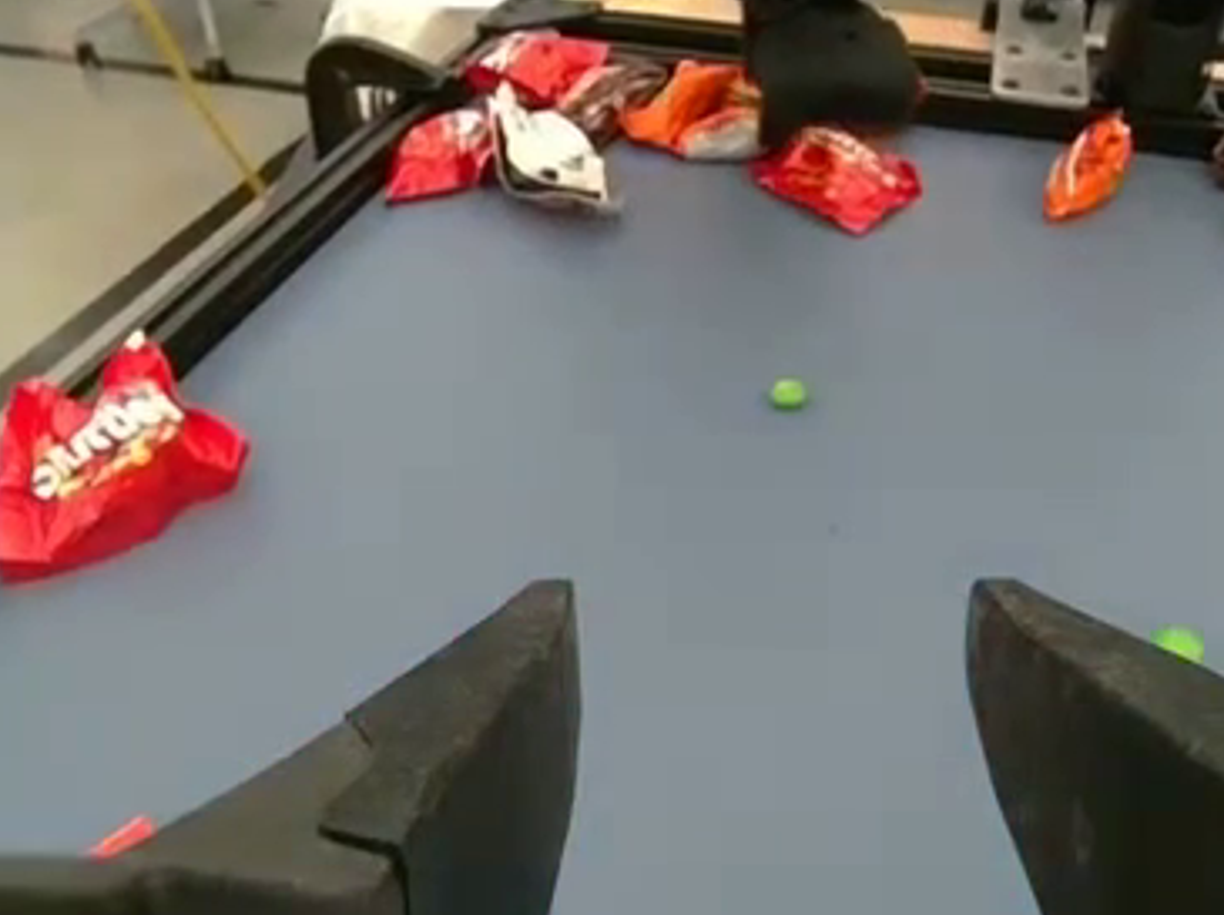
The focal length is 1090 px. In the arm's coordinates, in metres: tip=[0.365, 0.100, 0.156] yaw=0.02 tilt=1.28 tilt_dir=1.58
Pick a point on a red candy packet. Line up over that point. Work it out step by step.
Red candy packet: pixel (119, 460)
Going straight down, the gripper lands: below the image
Offset right in the image ~ -0.179 m
Offset up in the image ~ 0.189 m
Image right, in the arm's axes = (cos(yaw), sin(yaw)) = (cos(0.02), sin(0.02)) = (1.000, 0.020)
Image up, in the arm's axes = (-sin(yaw), cos(yaw)) = (-0.020, 1.000)
Move = offset right * image right + offset up * image up = -0.179 * (1.000, 0.020) + 0.189 * (-0.020, 1.000) = (-0.183, 0.185) m
Goal = tip + move = (0.365, 0.100) + (-0.183, 0.185) = (0.182, 0.285) m
Length of the move = sqrt((-0.183)**2 + 0.185**2) = 0.260 m
Lined up already (within 0.02 m)? 0.260 >= 0.02, so no
